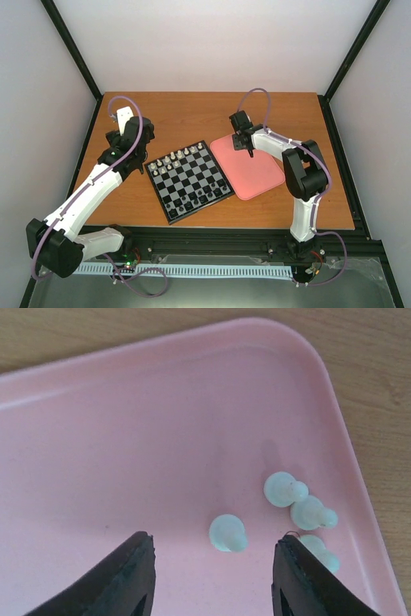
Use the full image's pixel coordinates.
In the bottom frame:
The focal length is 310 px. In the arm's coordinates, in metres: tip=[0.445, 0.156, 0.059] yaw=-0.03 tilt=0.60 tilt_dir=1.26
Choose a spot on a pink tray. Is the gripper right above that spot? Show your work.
Pink tray: at (118, 450)
Going straight down, the gripper lands at: (200, 530)
Gap right in the picture ~ -0.036 m
Gap up in the picture ~ 0.034 m
Picture right, in the arm's axes = (cos(yaw), sin(yaw)) = (cos(-0.03), sin(-0.03)) = (1.000, -0.030)
Picture up, in the arm's axes = (-sin(yaw), cos(yaw)) = (0.030, 1.000)
Move = gap right * picture right + gap up * picture up = -0.036 * (1.000, -0.030) + 0.034 * (0.030, 1.000) = (-0.035, 0.035) m
New position = tip + move = (0.445, 0.156) + (-0.035, 0.035) = (0.410, 0.191) m
Length of the move = sqrt((-0.035)**2 + 0.035**2) = 0.049 m
Lined up (within 0.02 m)? 0.049 >= 0.02, so no
